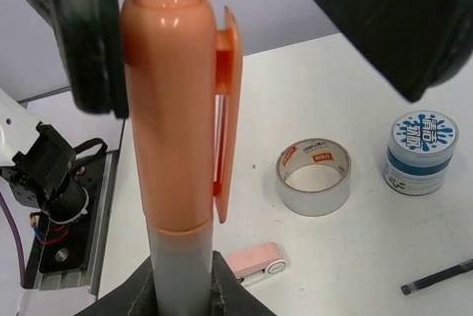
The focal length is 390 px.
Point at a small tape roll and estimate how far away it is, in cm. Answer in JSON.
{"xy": [325, 152], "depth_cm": 48.0}
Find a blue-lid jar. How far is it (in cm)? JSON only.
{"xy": [422, 140], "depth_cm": 39.6}
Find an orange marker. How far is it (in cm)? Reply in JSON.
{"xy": [183, 62], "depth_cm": 5.4}
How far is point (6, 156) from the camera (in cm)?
42.6
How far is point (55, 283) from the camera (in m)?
0.515
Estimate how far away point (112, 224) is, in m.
0.543
